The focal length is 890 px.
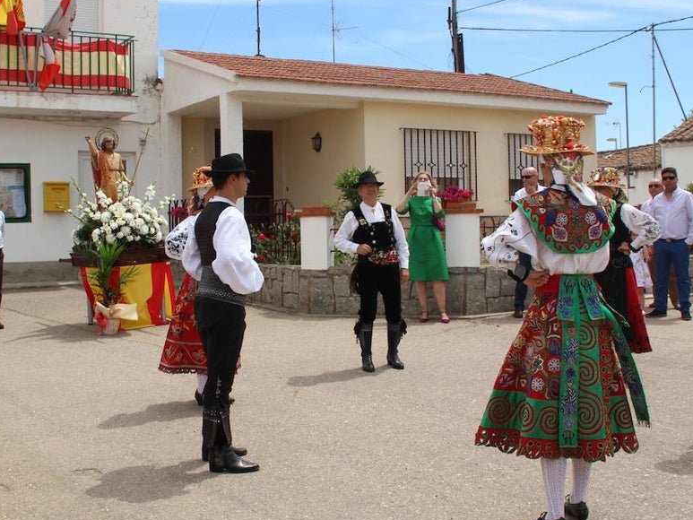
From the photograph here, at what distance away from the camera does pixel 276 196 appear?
757 inches

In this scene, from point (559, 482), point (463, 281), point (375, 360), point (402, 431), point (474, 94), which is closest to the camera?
point (559, 482)

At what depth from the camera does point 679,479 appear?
5.18 metres

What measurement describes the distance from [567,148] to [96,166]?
1038cm

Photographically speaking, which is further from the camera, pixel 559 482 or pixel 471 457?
pixel 471 457

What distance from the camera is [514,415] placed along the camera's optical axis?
14.1 ft

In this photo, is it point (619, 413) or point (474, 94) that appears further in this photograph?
point (474, 94)

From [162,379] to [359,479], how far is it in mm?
3411

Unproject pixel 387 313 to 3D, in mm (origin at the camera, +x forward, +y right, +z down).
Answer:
(8579, 390, 507)

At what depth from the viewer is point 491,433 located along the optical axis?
4.33m

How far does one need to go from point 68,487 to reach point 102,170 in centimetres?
887

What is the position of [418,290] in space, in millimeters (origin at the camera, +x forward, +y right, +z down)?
(11608, 920, 385)

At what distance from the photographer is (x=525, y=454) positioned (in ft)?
13.7

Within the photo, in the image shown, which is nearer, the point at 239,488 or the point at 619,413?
the point at 619,413

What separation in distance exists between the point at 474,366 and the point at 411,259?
3.09m

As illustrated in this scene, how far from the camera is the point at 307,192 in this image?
18273 millimetres

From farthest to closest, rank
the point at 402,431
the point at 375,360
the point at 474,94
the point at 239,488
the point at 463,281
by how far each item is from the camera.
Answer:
the point at 474,94, the point at 463,281, the point at 375,360, the point at 402,431, the point at 239,488

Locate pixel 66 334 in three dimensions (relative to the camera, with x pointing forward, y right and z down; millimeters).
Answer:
(10869, -3438, 922)

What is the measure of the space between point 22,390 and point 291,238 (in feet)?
20.2

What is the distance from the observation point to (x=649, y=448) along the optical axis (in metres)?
5.81

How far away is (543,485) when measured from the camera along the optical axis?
188 inches

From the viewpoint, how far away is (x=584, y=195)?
4302mm

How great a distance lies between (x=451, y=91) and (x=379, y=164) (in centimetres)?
202
